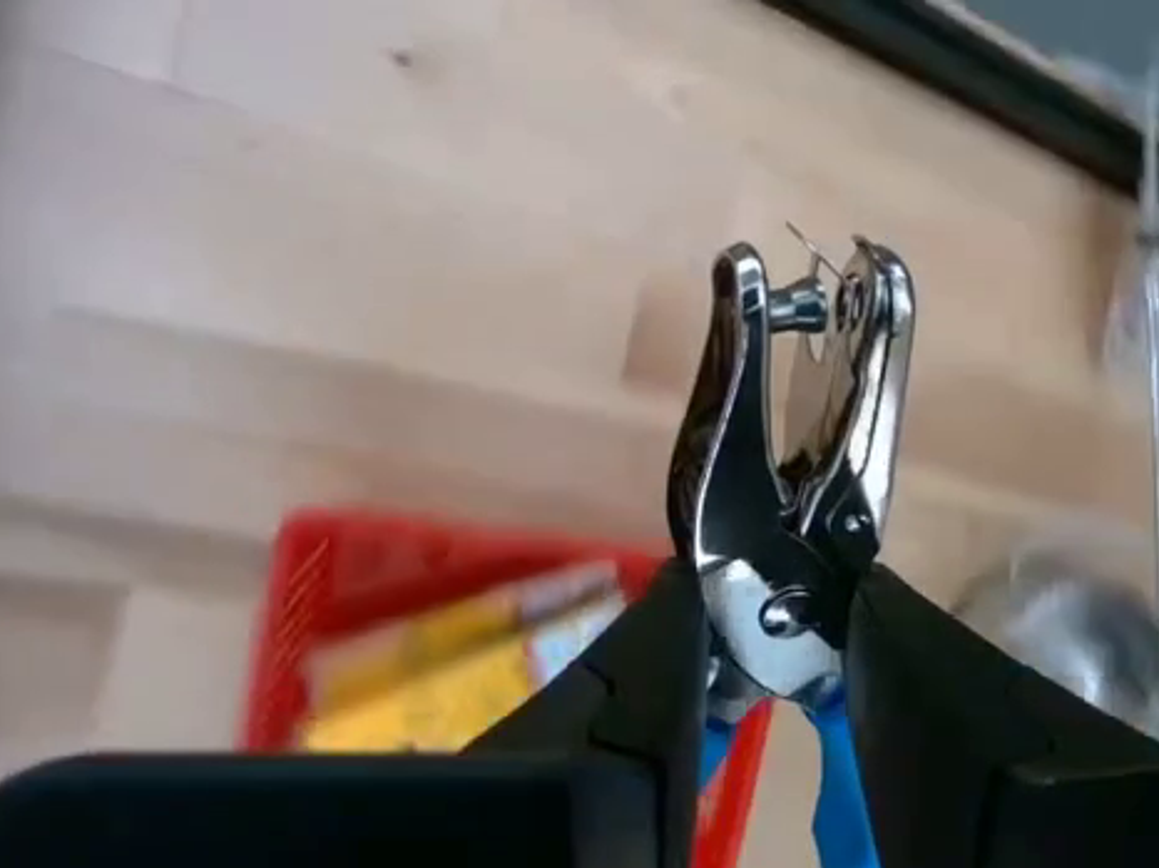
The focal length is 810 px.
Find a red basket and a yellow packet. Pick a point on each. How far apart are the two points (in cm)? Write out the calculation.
Red basket: at (369, 568), depth ≈ 25.1 cm
Yellow packet: at (356, 667), depth ≈ 23.2 cm
Gap across the image ≈ 2.7 cm
Depth gap = 25.1 − 23.2 = 1.9 cm
Distance = √(gap across the image² + depth gap²) = √(2.7² + 1.9²) = 3.3 cm
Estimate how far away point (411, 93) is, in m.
0.245
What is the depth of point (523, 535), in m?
0.278
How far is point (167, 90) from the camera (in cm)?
22.0
